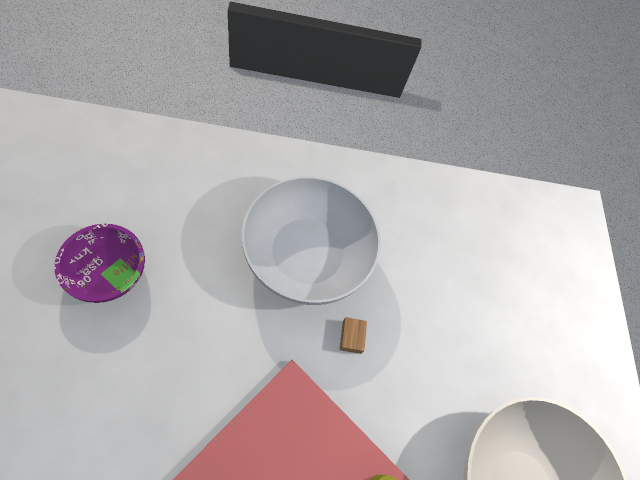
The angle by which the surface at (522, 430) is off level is 37 deg.
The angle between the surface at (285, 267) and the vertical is 89 deg.
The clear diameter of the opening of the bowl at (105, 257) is 7.3 cm.
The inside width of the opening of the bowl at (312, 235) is 14.1 cm.
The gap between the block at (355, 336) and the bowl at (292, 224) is 1.9 cm.
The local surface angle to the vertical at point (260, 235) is 56 deg.
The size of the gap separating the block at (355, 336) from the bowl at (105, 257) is 20.9 cm.
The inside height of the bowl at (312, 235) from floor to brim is 3.8 cm.
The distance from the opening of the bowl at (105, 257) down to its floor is 2.0 cm.
